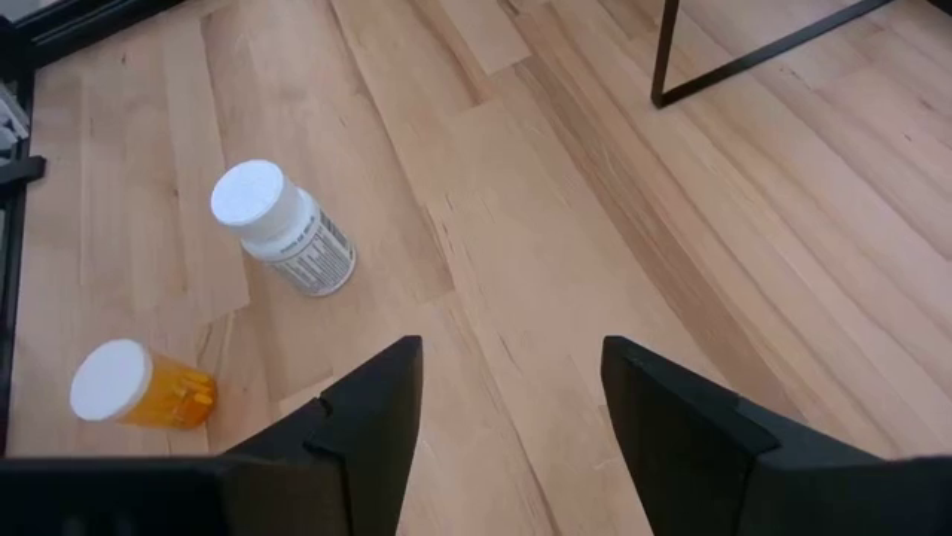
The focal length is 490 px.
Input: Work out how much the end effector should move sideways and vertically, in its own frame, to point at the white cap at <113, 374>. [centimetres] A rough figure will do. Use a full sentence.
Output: To center the white cap at <113, 374> on the tool axis, the gripper moves 21 cm to the left and 9 cm down.
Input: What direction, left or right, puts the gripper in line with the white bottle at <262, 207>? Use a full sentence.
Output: Relative to the end effector, the white bottle at <262, 207> falls on the left.
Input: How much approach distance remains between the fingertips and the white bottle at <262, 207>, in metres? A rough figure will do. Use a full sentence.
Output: Measured along the approach axis, the fingertips are short of the white bottle at <262, 207> by 0.16 m.
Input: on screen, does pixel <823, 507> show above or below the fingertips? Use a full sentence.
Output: Pixel <823, 507> appears below the fingertips in the photo.
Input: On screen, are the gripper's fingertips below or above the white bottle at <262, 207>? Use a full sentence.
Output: The gripper's fingertips appear below the white bottle at <262, 207> in the shot.
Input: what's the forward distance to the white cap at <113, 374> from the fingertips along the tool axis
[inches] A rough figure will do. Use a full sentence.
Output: Along the tool axis, the white cap at <113, 374> sits beyond the tool tip by 5 in.
